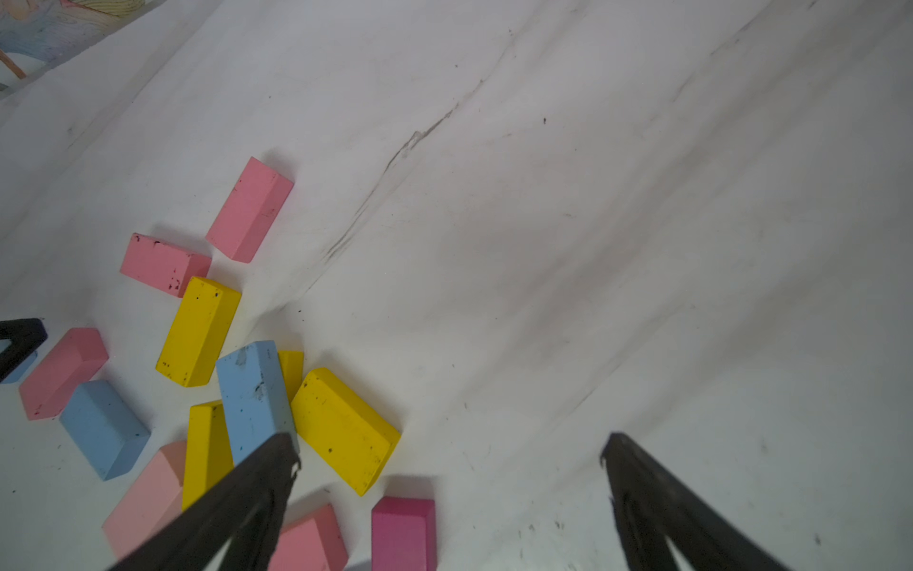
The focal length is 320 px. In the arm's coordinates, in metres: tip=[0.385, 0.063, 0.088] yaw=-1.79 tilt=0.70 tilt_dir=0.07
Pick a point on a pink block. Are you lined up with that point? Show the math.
Pink block: pixel (261, 191)
Going straight down, the gripper lands at: (482, 407)
Gap right in the image ~ -0.138 m
Gap up in the image ~ 0.120 m
Image right, in the arm's axes = (cos(yaw), sin(yaw)) = (cos(-1.79), sin(-1.79)) = (-0.217, -0.976)
Image up, in the arm's axes = (-sin(yaw), cos(yaw)) = (0.976, -0.217)
Move = gap right * image right + gap up * image up = -0.138 * (-0.217, -0.976) + 0.120 * (0.976, -0.217) = (0.147, 0.109) m
Target = tip + move = (0.385, 0.063) + (0.147, 0.109) = (0.532, 0.172) m
Length of the move = sqrt(0.147**2 + 0.109**2) = 0.183 m
Lined up (within 0.02 m)? 0.183 >= 0.02, so no
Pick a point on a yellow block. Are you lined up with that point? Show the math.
Yellow block: pixel (347, 433)
Going straight down, the gripper lands at: (482, 407)
Gap right in the image ~ -0.069 m
Gap up in the image ~ -0.013 m
Image right, in the arm's axes = (cos(yaw), sin(yaw)) = (cos(-1.79), sin(-1.79)) = (-0.217, -0.976)
Image up, in the arm's axes = (-sin(yaw), cos(yaw)) = (0.976, -0.217)
Move = gap right * image right + gap up * image up = -0.069 * (-0.217, -0.976) + (-0.013) * (0.976, -0.217) = (0.002, 0.070) m
Target = tip + move = (0.385, 0.063) + (0.002, 0.070) = (0.387, 0.133) m
Length of the move = sqrt(0.002**2 + 0.070**2) = 0.070 m
Lined up (within 0.02 m)? 0.070 >= 0.02, so no
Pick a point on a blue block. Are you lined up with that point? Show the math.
Blue block: pixel (100, 421)
Going straight down, the gripper lands at: (482, 407)
Gap right in the image ~ -0.252 m
Gap up in the image ~ -0.018 m
Image right, in the arm's axes = (cos(yaw), sin(yaw)) = (cos(-1.79), sin(-1.79)) = (-0.217, -0.976)
Image up, in the arm's axes = (-sin(yaw), cos(yaw)) = (0.976, -0.217)
Move = gap right * image right + gap up * image up = -0.252 * (-0.217, -0.976) + (-0.018) * (0.976, -0.217) = (0.037, 0.250) m
Target = tip + move = (0.385, 0.063) + (0.037, 0.250) = (0.422, 0.313) m
Length of the move = sqrt(0.037**2 + 0.250**2) = 0.253 m
Lined up (within 0.02 m)? 0.253 >= 0.02, so no
